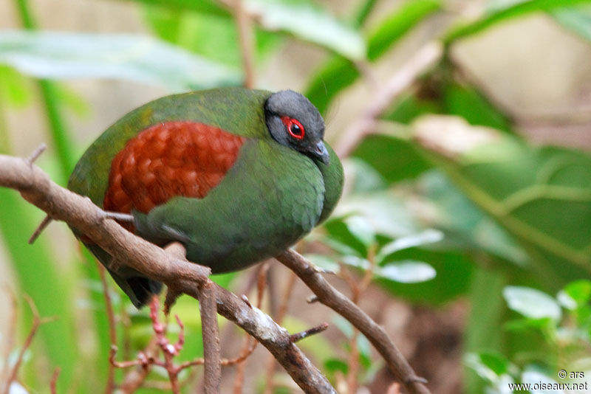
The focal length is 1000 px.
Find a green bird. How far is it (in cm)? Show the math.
Location: (212, 176)
Opposite edges: (68, 187), (336, 159)
Size in pixels = sqrt((336 - 68)^2 + (187 - 159)^2) = 269 px
Real size ≈ 14.0 cm
Distance = focal length * real size / size in pixels = 1000 * 14.0 / 269 = 52.0 cm
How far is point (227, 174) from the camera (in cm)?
51.4
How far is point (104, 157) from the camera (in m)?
0.528
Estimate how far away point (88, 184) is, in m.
0.531
